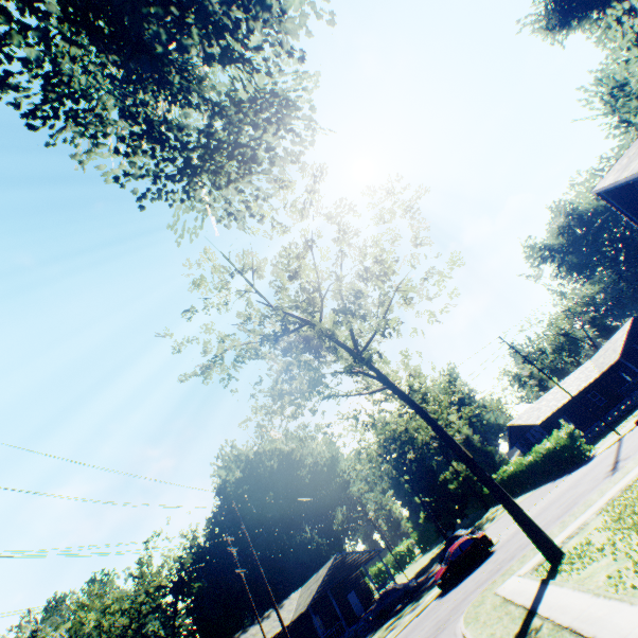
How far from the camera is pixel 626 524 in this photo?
11520 mm

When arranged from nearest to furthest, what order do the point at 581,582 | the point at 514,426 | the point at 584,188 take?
the point at 581,582, the point at 514,426, the point at 584,188

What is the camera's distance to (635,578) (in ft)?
27.7

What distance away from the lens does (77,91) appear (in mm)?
14540

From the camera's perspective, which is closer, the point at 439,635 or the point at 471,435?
the point at 439,635

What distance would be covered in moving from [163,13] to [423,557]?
264 feet

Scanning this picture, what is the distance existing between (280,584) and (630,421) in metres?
46.4

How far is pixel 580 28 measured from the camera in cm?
1969

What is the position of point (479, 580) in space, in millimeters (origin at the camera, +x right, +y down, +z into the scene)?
(9030, 14736, 19128)

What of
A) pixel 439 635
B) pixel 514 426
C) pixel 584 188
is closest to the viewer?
pixel 439 635

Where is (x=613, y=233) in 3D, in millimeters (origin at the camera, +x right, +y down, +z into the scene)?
(63587, -18458, 74238)

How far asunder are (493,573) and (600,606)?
40.9 feet

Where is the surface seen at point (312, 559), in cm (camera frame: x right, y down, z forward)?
(-106, 3489, 4905)

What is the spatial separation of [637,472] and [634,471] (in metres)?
0.61

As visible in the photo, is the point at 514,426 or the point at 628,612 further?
the point at 514,426

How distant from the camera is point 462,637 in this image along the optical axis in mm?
13262

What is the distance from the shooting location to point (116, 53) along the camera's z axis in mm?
13023

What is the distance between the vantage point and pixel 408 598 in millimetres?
29958

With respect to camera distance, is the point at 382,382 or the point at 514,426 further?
the point at 514,426

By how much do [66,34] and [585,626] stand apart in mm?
25082

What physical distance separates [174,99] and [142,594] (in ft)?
176

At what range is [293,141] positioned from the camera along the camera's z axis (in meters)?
19.4

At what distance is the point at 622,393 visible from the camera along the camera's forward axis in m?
40.1
